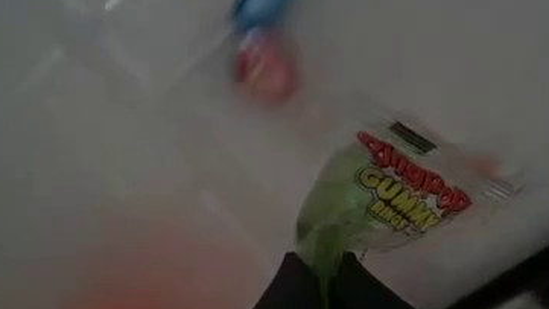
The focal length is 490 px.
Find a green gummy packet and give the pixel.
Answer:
[391,206]

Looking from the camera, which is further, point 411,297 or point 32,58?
point 411,297

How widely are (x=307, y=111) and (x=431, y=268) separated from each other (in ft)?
0.35

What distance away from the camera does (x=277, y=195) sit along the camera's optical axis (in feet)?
0.81

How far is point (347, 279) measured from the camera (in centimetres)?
8.8

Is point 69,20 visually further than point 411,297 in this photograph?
No

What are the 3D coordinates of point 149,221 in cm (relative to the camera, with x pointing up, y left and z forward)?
(-3.5, 6.4, 25.2)

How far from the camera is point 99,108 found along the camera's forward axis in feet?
0.78

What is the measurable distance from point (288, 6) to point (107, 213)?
0.444 feet

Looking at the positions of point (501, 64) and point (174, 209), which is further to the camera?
point (174, 209)

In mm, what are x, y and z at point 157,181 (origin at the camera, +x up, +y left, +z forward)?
(-14, 58, 246)

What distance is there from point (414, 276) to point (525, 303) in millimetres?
56

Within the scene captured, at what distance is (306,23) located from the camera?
0.22 meters

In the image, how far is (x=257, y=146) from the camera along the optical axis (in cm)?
24.0

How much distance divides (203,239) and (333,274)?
172mm

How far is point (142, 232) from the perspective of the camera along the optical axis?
0.25 metres

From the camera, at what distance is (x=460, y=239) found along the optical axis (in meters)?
0.25

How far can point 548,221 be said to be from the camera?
0.25 metres
